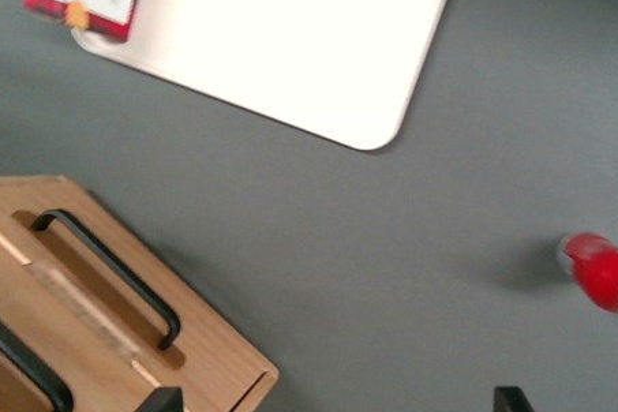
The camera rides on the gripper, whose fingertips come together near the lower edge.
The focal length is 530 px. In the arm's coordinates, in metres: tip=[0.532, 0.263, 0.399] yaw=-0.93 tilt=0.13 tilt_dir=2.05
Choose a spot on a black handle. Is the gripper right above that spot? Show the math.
Black handle: pixel (55, 214)
Where the gripper would land: (409, 223)
Offset right in the image ≈ -0.314 m
Offset up in the image ≈ 0.025 m
Image right, in the arm's axes = (cos(yaw), sin(yaw)) = (cos(-0.93), sin(-0.93)) = (0.598, -0.802)
Image up, in the arm's axes = (-sin(yaw), cos(yaw)) = (0.802, 0.598)
Move = offset right × image right + offset up × image up = -0.314 × (0.598, -0.802) + 0.025 × (0.802, 0.598) = (-0.168, 0.267) m
Target = tip + move = (0.532, 0.263) + (-0.168, 0.267) = (0.364, 0.530) m
Distance to move = √((-0.168)² + 0.267²) = 0.315 m
Lined up (within 0.02 m)? 0.315 ≥ 0.02, so no
